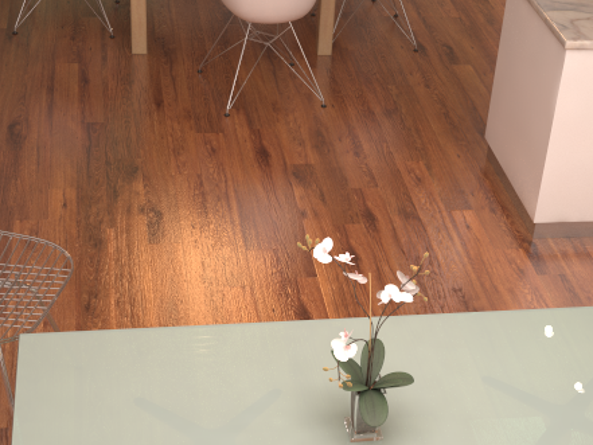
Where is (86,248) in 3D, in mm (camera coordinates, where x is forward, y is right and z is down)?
(4634, -795, 100)

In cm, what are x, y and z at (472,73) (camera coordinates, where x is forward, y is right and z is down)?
(623, 93, -79)

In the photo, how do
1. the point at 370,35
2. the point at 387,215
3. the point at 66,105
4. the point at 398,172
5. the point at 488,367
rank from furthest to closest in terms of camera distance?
the point at 370,35, the point at 66,105, the point at 398,172, the point at 387,215, the point at 488,367

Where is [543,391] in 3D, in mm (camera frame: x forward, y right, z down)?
(3150, 667, 458)

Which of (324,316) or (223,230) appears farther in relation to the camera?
(223,230)

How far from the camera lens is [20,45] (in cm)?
615

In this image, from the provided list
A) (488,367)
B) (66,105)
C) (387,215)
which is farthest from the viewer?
(66,105)

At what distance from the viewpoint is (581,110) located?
4.55m

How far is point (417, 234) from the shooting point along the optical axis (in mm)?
4845

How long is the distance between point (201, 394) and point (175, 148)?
7.90ft

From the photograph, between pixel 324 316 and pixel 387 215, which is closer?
pixel 324 316

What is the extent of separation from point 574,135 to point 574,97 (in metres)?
0.17

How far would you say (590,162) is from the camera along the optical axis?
15.4ft

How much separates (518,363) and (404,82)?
3.04 metres

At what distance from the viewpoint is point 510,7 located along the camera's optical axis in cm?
502

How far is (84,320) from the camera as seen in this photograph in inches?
167

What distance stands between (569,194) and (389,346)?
5.75ft

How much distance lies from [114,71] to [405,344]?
3.11 m

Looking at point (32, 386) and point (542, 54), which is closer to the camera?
point (32, 386)

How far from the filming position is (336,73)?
6.12m

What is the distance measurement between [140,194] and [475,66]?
219 centimetres

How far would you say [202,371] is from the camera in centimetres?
316

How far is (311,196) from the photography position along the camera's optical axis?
16.6 feet
